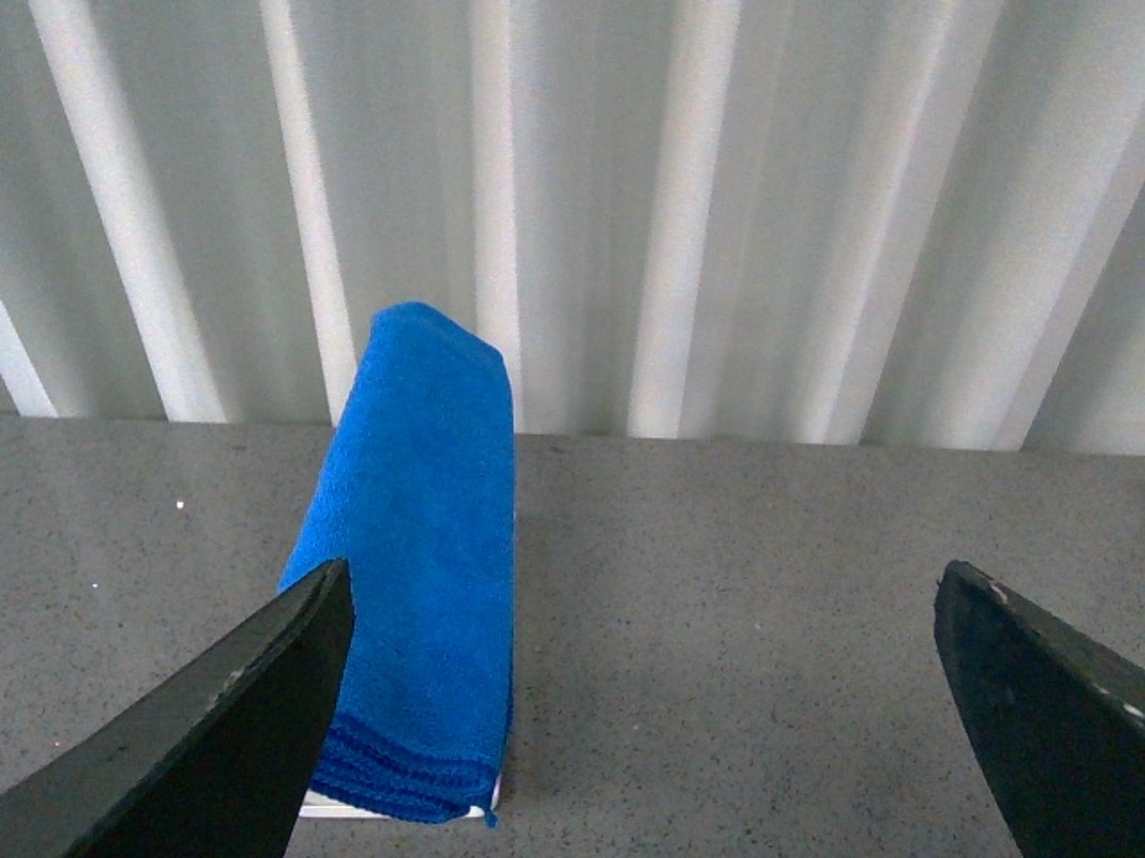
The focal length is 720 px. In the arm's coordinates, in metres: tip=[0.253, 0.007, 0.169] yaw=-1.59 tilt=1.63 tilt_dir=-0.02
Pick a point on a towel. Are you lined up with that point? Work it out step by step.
Towel: at (415, 556)
Going straight down, the gripper lands: below the image
Gap right in the image ≈ -0.069 m
Gap up in the image ≈ 0.157 m
Image right, in the arm's axes = (cos(yaw), sin(yaw)) = (cos(-1.59), sin(-1.59)) = (-0.019, -1.000)
Image up, in the arm's axes = (-sin(yaw), cos(yaw)) = (1.000, -0.019)
Move = gap right × image right + gap up × image up = -0.069 × (-0.019, -1.000) + 0.157 × (1.000, -0.019) = (0.158, 0.066) m
Target = tip + move = (0.253, 0.007) + (0.158, 0.066) = (0.411, 0.073) m
Length of the move = √(0.158² + 0.066²) = 0.171 m
Lined up (within 0.02 m)? 0.171 ≥ 0.02, so no
